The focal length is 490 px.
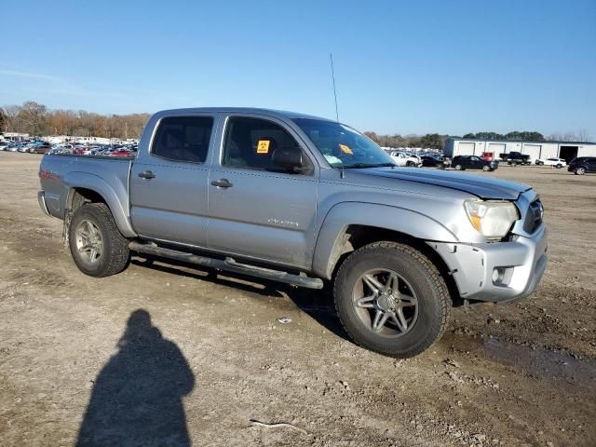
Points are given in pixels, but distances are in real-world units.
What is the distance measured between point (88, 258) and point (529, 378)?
481cm

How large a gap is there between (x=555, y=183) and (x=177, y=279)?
28.8 metres

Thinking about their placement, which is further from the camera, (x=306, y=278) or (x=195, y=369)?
(x=306, y=278)

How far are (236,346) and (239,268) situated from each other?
85 cm

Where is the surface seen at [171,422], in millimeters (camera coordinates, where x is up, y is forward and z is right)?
(-1171, 2857, -743)

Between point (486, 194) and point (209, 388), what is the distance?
2.43 m

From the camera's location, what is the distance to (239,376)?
3.45 meters

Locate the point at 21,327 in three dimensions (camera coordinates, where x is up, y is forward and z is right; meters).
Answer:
(-0.89, 4.18, -2.38)

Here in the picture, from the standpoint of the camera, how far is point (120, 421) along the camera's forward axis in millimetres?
2848

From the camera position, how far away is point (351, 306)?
3.97m

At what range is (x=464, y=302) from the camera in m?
3.87

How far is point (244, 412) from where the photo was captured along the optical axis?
2994 mm

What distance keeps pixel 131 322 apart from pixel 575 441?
3513mm

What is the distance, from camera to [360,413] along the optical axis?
303 cm

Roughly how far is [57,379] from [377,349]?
2346mm

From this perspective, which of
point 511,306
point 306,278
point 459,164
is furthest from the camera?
point 459,164

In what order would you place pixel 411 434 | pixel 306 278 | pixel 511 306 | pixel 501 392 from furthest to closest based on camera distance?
pixel 511 306 > pixel 306 278 > pixel 501 392 > pixel 411 434

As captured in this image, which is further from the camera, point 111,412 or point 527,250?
point 527,250

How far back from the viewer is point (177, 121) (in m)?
5.25

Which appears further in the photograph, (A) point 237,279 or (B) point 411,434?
(A) point 237,279

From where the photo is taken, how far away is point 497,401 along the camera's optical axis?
3.25 metres

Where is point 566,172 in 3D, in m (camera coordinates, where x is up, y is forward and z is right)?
(5.16, 49.28, 27.29)

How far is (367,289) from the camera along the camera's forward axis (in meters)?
4.02
